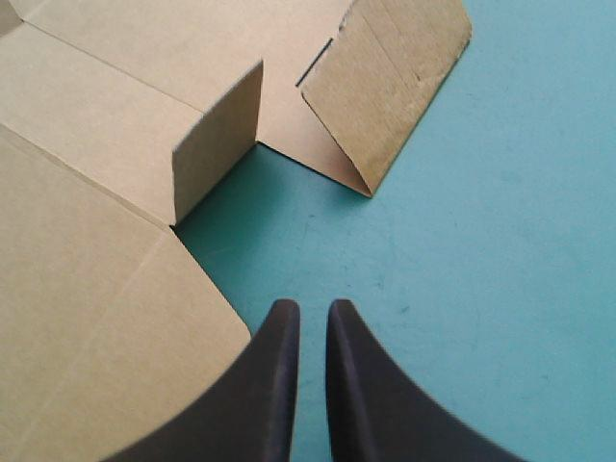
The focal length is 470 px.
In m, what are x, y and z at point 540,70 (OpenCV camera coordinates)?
(0.186, -0.110, 0.382)

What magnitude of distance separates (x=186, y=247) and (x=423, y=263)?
0.552 ft

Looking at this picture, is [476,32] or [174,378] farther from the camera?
[476,32]

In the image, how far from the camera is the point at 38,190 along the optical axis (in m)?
0.371

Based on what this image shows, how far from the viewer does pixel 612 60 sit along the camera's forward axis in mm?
381

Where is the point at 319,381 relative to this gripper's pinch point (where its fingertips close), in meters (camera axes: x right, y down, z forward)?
(0.006, 0.075, 0.174)

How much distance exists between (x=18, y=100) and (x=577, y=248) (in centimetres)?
45.7

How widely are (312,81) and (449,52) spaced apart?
5.94 inches

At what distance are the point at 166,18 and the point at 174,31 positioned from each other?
1.9cm

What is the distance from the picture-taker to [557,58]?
386 mm

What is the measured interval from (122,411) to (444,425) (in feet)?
0.922

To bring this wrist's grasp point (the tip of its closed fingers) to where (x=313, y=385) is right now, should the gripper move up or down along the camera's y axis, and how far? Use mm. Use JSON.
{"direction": "down", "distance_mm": 78}

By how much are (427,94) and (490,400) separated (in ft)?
0.730

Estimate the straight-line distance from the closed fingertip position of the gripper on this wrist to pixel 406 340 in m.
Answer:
0.197

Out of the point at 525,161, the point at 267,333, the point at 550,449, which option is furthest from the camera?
the point at 525,161

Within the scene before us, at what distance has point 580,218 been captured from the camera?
325 millimetres

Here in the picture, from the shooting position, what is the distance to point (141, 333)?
12.50 inches

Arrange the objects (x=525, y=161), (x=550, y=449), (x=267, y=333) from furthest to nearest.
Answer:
(x=525, y=161) → (x=550, y=449) → (x=267, y=333)

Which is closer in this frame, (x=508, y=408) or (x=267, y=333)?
(x=267, y=333)

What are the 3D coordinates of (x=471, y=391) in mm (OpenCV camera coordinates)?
(98, 109, 286)

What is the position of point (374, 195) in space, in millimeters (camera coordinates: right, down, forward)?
(50, -9, 348)

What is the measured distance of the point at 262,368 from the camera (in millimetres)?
85

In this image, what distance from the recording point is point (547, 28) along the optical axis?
0.400 meters

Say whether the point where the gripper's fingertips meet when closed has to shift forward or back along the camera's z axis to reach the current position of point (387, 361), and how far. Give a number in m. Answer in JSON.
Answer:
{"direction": "back", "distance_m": 0.033}

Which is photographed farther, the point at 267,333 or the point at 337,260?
the point at 337,260

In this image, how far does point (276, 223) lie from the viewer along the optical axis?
0.346 meters

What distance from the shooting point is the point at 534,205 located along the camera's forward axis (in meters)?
0.333
